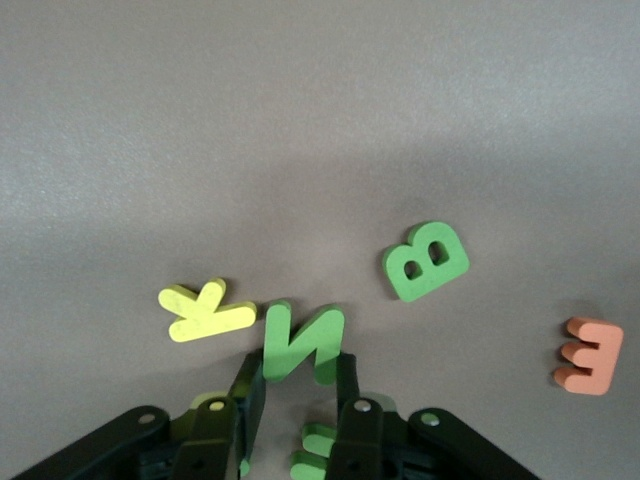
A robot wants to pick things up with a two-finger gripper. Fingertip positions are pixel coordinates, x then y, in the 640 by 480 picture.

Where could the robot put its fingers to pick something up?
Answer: [[201, 251], [221, 355]]

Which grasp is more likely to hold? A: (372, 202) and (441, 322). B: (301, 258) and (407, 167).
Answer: A

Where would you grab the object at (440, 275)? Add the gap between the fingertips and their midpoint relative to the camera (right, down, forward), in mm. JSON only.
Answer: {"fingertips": [[356, 276], [486, 244]], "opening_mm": 55, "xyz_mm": [40, 6, 156]}

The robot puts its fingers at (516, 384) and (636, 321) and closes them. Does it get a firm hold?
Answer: No

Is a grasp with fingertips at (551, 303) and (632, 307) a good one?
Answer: No

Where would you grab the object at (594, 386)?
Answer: [[574, 414], [578, 288]]

